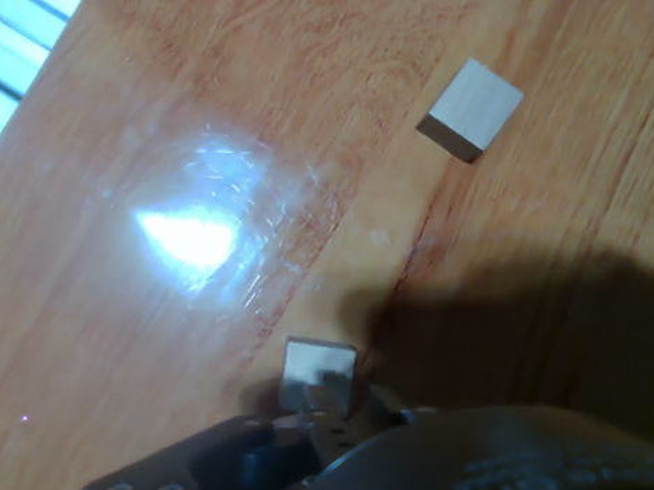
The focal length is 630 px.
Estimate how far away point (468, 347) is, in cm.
30.6
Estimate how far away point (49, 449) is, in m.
0.314
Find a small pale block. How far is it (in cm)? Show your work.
Location: (466, 118)
Opposite edges: (443, 148), (496, 76)
Span in the image = sqrt((496 - 443)**2 + (148 - 76)**2) = 89 px
Actual span ~ 3.9 cm
Depth = focal length * actual span / span in the image = 630 * 3.9 / 89 = 27.6 cm
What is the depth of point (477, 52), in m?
0.307
